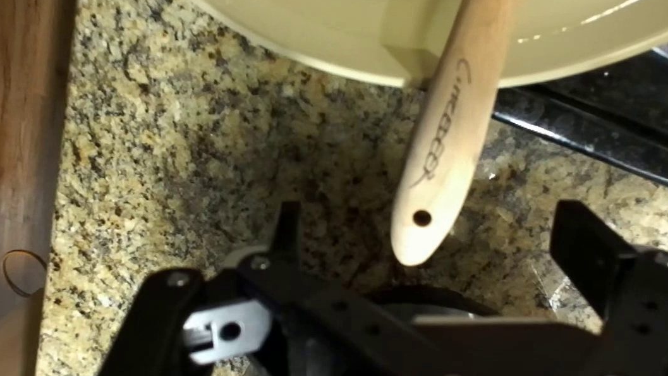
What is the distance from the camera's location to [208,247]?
13.77 inches

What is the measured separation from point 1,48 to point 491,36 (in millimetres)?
1537

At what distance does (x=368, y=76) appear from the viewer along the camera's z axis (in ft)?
0.51

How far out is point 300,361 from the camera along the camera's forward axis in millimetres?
99

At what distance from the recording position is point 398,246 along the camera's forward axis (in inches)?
6.11

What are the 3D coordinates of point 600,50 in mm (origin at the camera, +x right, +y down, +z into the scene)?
(84, -44, 144)

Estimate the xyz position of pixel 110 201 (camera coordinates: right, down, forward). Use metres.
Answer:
(-0.165, 0.010, 0.349)

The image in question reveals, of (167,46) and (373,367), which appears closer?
(373,367)

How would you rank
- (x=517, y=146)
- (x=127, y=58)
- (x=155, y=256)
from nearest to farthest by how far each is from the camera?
(x=517, y=146), (x=127, y=58), (x=155, y=256)

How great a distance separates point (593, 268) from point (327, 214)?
0.666 ft

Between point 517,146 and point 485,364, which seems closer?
point 485,364

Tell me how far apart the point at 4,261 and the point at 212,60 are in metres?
1.69

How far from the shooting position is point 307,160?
307 mm

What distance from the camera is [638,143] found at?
20.7cm

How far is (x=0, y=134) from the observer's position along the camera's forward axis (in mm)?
1398

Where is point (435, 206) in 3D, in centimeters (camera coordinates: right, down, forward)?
(3.2, 0.6, 14.6)

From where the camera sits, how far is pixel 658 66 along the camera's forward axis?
200mm

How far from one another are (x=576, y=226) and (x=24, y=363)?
1.48 m

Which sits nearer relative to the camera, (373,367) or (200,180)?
(373,367)

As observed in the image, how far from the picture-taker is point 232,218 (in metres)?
0.34

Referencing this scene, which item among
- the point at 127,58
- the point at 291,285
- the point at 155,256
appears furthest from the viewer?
the point at 155,256

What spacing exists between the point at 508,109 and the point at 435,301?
13.6 centimetres
